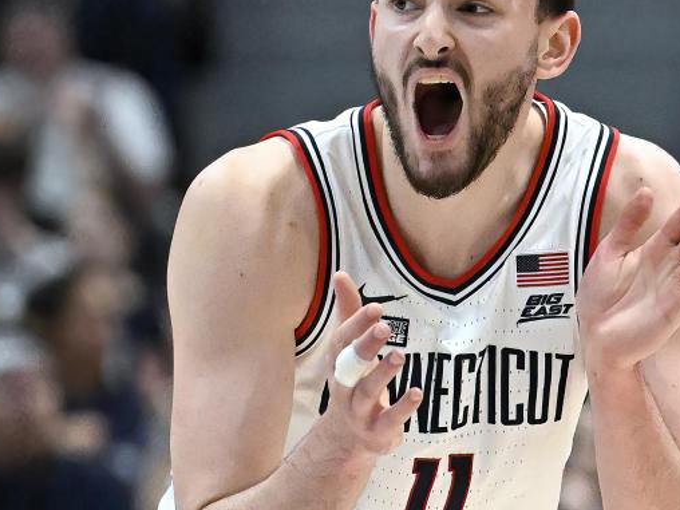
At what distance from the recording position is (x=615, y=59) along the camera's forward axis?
24365mm

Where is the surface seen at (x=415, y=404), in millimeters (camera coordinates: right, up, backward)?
(140, -278, -7470)

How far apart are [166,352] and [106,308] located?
1.48 m

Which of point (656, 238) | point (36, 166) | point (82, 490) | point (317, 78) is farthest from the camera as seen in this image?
point (317, 78)

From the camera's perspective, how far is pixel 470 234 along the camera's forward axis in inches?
346

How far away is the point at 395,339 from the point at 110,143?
12731 mm

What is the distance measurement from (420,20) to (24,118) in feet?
41.5

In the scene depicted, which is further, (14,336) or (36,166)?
(36,166)

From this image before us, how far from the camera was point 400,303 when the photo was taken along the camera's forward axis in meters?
8.62

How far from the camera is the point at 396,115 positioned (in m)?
8.40

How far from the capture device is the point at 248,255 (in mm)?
8249

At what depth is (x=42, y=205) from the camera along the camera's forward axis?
20510 mm

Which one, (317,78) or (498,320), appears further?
(317,78)

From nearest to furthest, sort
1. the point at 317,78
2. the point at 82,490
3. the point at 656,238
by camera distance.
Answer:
the point at 656,238 → the point at 82,490 → the point at 317,78

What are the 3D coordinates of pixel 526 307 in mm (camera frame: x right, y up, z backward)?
(404, -113, -8704)

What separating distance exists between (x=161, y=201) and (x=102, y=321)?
12.7ft

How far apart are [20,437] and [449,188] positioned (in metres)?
8.28

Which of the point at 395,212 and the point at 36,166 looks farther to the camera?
the point at 36,166

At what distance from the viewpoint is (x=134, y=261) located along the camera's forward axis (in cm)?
2086

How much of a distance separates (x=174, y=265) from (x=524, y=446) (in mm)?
915

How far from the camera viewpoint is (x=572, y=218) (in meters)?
8.78

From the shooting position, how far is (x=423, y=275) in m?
8.66

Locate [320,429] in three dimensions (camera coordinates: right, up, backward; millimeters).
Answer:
(-36, -327, -7568)
